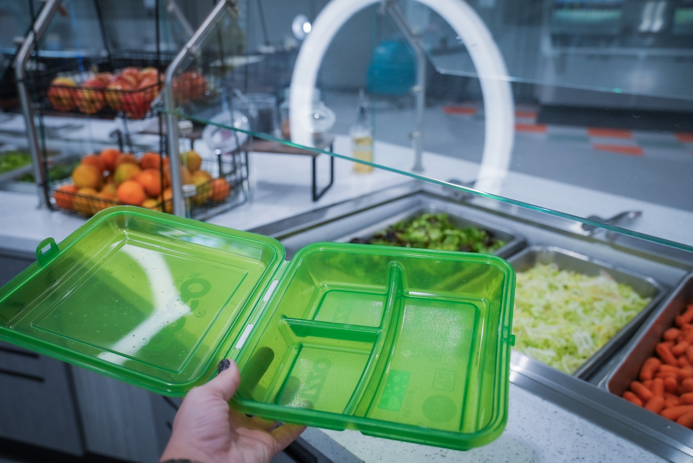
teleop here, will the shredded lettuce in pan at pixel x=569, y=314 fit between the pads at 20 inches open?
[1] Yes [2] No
[1]
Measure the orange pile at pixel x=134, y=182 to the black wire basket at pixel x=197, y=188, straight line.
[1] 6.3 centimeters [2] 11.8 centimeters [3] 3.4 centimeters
[2]
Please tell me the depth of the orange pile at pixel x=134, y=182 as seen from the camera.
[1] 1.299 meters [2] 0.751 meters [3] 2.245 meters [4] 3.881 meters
[1]
